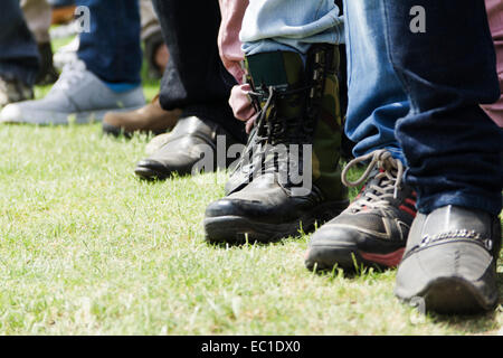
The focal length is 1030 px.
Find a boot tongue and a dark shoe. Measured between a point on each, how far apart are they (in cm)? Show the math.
Boot tongue: at (275, 69), depth ≈ 148.8 cm
Dark shoe: at (269, 169), depth ≈ 150.4 cm
Offset across the image ≈ 14.4 cm
Depth offset = 150.4 − 148.8 = 1.6 cm
Straight-line distance = √(offset across the image² + depth offset²) = √(14.4² + 1.6²) = 14.5 cm
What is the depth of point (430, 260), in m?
1.199
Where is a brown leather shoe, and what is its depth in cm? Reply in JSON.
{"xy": [141, 120], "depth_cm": 225.3}
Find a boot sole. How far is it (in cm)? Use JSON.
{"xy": [266, 229], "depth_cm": 144.3}
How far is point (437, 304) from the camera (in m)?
1.183
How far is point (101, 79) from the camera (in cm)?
260.0
